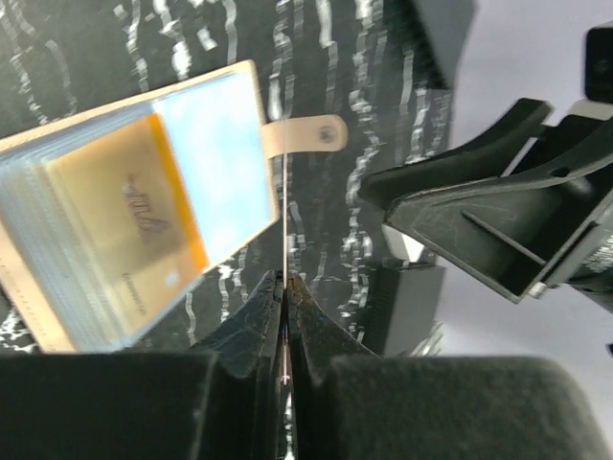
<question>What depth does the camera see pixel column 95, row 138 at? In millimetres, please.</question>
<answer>Roughly 160 millimetres</answer>
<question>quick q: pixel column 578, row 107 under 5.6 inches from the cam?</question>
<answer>Nope</answer>
